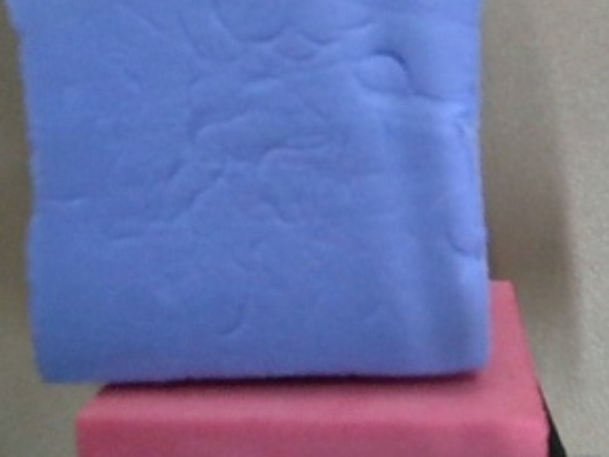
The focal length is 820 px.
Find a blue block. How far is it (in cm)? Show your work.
Location: (251, 85)
Edges: (33, 151), (477, 141)
Size in pixels = √((477 - 33)² + (151 - 141)²) = 444 px
True size ≈ 5.6 cm
Distance = focal length × true size / size in pixels = 820 × 5.6 / 444 = 10.3 cm
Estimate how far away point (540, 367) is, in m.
0.16
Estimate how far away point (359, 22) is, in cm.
10.0
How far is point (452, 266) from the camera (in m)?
0.10
